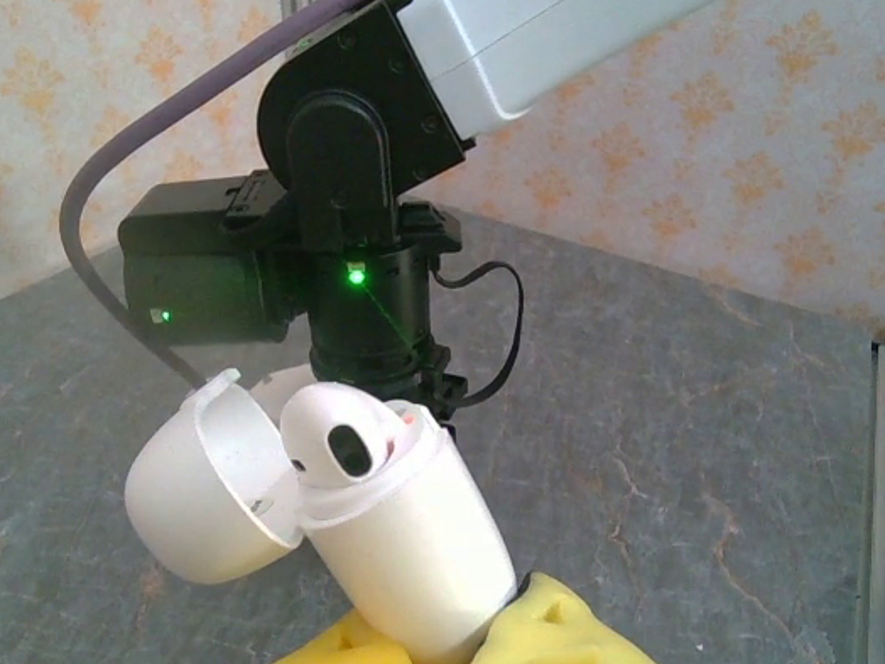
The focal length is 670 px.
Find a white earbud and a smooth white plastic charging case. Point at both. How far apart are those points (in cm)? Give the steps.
White earbud: pixel (338, 433), depth ≈ 7.2 cm
Smooth white plastic charging case: pixel (211, 494), depth ≈ 6.9 cm
Gap in the image plane ≈ 1.4 cm
Depth gap = 7.2 - 6.9 = 0.3 cm
Total distance = sqrt(gap in the image plane^2 + depth gap^2) = sqrt(1.4^2 + 0.3^2) = 1.4 cm
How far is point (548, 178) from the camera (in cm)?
77.5
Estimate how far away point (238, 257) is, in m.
0.271
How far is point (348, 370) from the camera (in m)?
0.300
